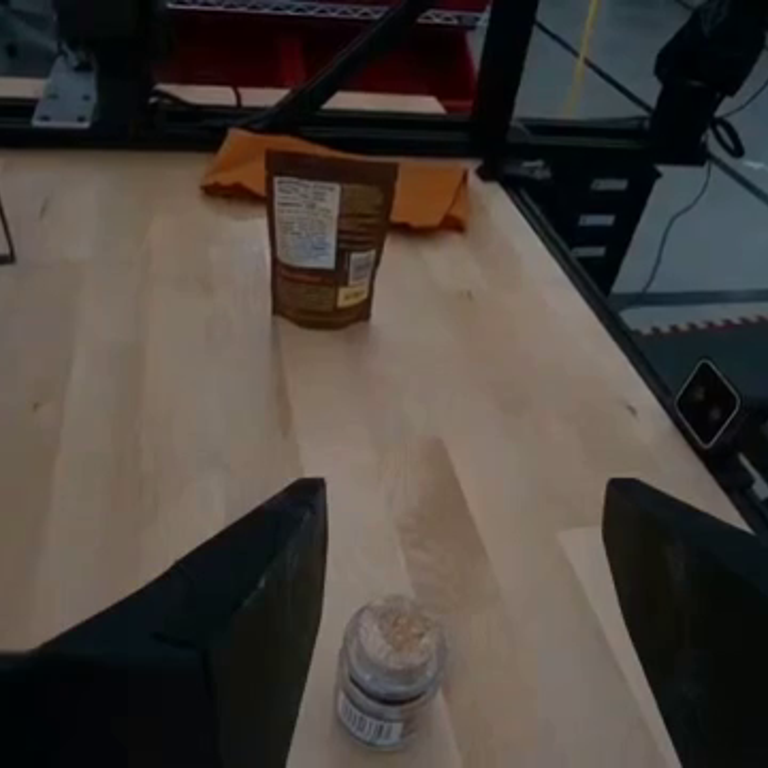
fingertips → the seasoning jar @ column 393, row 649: 16.3 cm
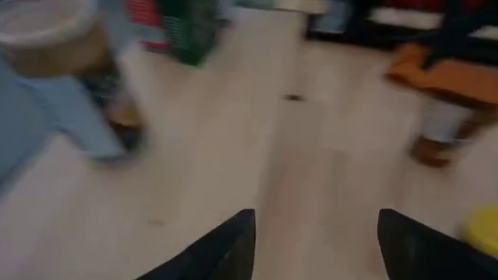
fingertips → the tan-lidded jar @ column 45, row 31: 18.9 cm
